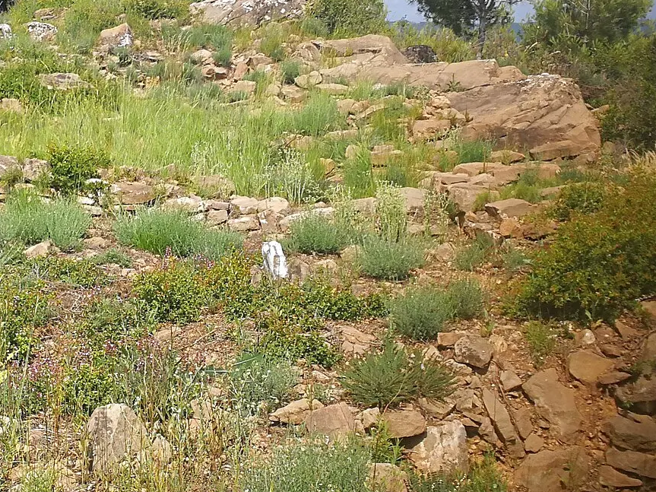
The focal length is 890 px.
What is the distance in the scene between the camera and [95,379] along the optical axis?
16.1ft

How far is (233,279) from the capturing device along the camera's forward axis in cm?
614

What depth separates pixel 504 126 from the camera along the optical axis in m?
9.00

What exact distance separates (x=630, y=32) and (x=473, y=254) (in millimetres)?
6417

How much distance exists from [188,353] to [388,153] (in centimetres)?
410

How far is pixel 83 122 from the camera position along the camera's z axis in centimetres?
956

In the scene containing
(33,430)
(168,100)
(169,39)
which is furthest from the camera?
(169,39)

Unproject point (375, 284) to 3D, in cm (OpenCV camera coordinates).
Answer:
(33, 28, 641)

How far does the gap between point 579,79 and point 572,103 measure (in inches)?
52.4

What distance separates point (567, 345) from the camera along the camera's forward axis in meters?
5.03

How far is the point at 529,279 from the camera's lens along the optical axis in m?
5.36

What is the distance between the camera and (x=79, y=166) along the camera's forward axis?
7.91 m

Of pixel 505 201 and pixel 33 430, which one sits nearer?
pixel 33 430

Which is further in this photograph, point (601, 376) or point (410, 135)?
point (410, 135)

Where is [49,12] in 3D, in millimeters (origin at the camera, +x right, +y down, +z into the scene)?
(-4961, -4126, 15601)

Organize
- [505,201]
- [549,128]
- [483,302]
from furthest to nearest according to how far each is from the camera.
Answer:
[549,128] → [505,201] → [483,302]

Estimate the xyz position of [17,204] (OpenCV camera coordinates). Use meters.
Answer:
(-2.65, -0.36, 7.39)

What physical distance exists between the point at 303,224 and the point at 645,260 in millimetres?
3138

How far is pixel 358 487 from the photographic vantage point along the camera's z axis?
400cm

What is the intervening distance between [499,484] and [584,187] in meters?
2.45

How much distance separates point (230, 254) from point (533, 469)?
10.0 feet

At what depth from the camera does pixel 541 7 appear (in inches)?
616

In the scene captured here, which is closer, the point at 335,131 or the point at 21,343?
the point at 21,343
